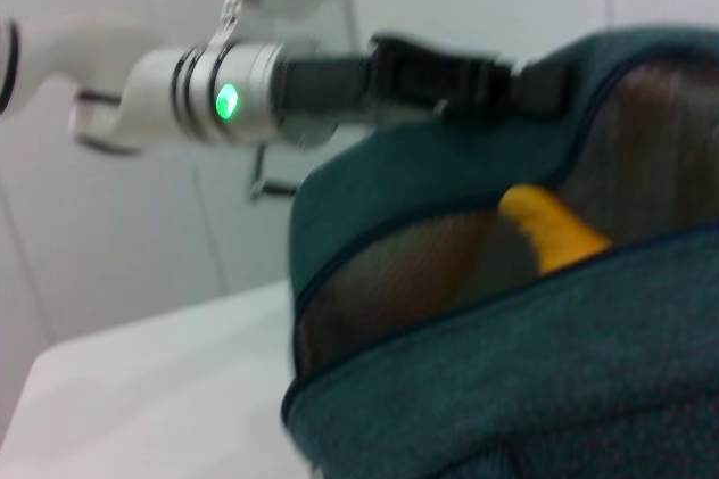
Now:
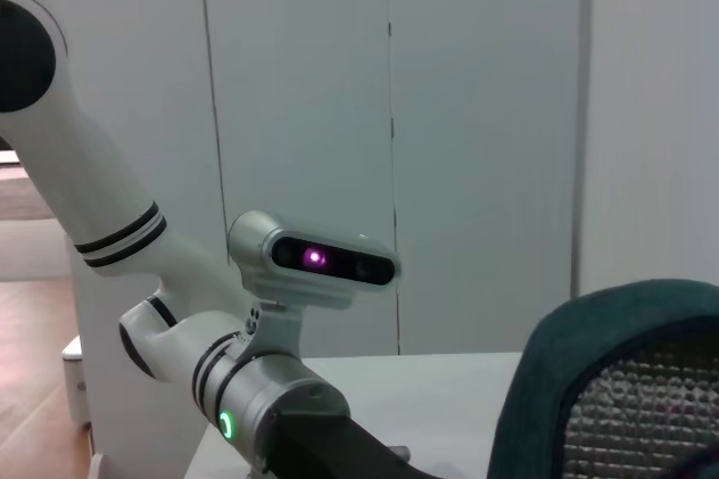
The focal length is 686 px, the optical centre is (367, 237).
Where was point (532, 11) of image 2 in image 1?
out of view
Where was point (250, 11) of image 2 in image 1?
out of view
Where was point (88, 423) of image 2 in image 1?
out of view
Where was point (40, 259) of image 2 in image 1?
out of view
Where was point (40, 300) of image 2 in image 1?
out of view
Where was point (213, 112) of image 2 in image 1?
out of view
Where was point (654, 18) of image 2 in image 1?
out of view
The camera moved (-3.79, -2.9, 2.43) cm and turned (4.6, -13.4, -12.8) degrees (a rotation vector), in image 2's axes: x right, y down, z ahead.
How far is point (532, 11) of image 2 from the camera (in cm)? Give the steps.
Match in image 1: out of view, so can't triangulate
Estimated depth ≈ 130.3 cm
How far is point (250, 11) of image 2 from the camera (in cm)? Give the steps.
Match in image 1: out of view, so can't triangulate
Estimated depth ≈ 134.7 cm
